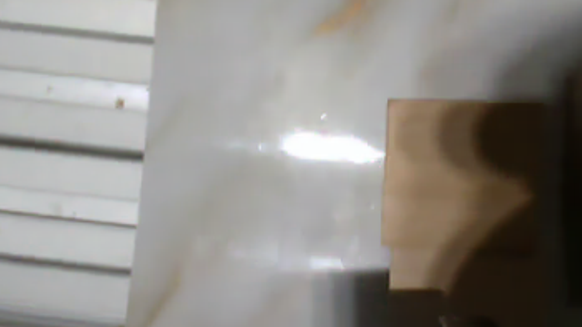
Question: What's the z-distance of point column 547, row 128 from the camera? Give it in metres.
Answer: Close to 0.283 metres.

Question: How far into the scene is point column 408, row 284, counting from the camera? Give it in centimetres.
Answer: Its depth is about 24.5 centimetres.

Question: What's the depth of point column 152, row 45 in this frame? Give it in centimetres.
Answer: That's 30.3 centimetres.

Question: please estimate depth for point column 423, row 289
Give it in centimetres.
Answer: Depth: 24.4 centimetres.

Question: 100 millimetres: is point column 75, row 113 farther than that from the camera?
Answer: Yes.

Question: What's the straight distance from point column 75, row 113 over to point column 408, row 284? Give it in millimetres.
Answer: Estimated: 152 millimetres.

